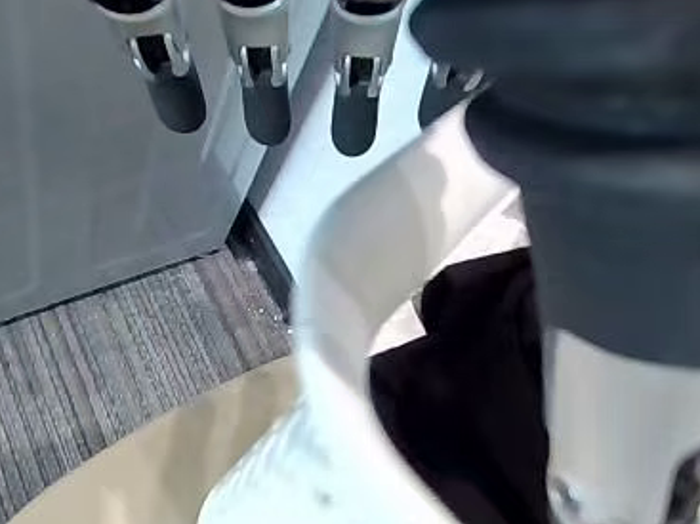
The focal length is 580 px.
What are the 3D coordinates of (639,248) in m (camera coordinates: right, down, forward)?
(0.028, -0.001, 0.057)

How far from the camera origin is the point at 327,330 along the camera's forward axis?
95mm

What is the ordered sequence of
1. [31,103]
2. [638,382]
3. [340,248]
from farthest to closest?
[31,103] → [340,248] → [638,382]

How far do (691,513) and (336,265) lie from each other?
6.1 cm

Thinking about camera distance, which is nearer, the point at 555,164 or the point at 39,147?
the point at 555,164

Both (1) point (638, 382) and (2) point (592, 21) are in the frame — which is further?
(1) point (638, 382)

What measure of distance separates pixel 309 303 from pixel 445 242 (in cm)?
2.8

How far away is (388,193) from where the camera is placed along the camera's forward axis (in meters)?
0.102

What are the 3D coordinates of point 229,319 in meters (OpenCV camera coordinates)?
(-0.148, 0.069, 0.698)

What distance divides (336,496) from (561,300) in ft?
0.323

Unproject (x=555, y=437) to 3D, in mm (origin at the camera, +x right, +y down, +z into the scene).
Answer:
(28, 24, 79)

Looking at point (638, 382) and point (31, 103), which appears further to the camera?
point (31, 103)

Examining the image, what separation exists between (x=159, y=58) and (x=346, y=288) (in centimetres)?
8.5

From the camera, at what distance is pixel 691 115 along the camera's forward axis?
49mm

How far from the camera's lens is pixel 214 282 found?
70.9cm

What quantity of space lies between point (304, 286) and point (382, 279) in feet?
0.046

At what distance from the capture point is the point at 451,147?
0.099 meters

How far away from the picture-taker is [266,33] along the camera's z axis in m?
0.163

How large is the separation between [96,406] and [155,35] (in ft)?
1.789

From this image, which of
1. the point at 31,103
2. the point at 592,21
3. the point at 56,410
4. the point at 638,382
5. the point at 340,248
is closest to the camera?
the point at 592,21

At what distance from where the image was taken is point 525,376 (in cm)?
14.5

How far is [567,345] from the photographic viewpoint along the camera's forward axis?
0.070 m

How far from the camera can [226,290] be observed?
71.1 cm
